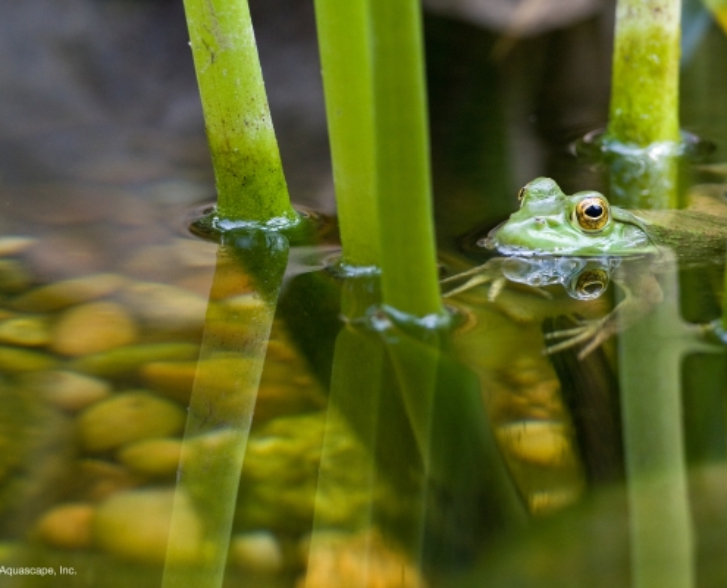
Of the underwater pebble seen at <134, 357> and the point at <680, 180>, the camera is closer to the underwater pebble seen at <134, 357>.
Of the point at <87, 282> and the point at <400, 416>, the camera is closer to the point at <400, 416>.
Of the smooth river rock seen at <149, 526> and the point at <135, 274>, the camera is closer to the smooth river rock seen at <149, 526>.
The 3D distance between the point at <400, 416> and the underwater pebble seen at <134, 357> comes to 9.8 centimetres.
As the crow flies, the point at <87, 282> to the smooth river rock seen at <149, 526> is 15.4 centimetres.
